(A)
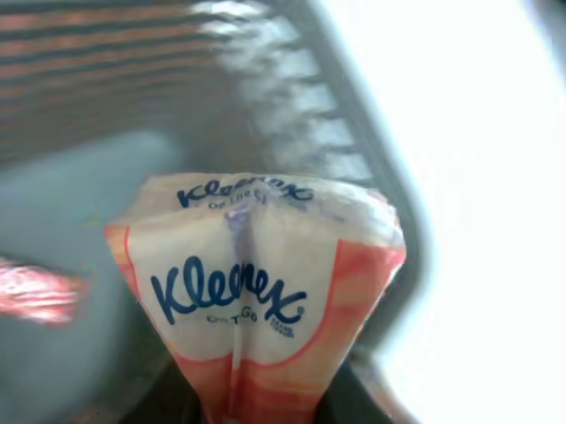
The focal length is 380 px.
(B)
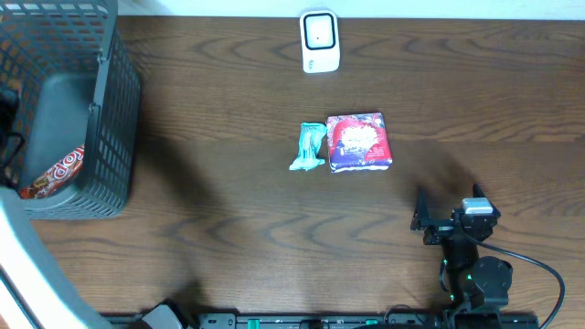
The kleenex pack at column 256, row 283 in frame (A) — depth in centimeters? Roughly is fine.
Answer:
6
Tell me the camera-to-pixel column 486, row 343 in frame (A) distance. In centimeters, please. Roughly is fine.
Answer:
54
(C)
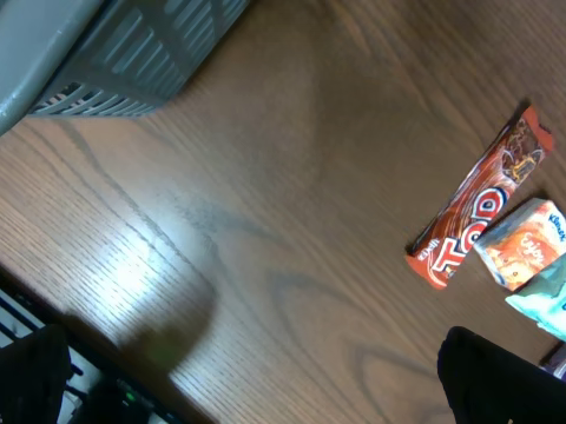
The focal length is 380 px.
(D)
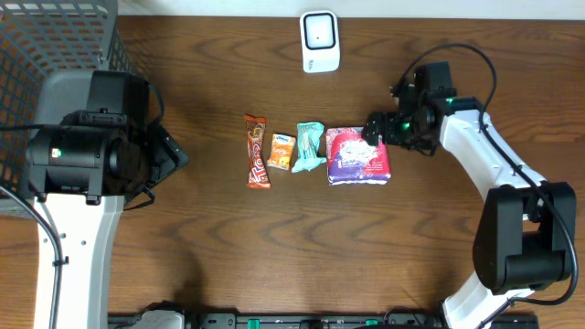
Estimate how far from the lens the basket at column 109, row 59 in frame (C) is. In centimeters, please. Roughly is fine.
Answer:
17
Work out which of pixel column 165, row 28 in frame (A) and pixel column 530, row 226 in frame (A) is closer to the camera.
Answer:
pixel column 165, row 28 in frame (A)
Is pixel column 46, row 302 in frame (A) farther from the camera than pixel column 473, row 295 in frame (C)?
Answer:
No.
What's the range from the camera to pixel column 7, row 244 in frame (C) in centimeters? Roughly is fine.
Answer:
35
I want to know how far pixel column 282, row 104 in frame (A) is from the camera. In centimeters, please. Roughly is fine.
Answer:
39
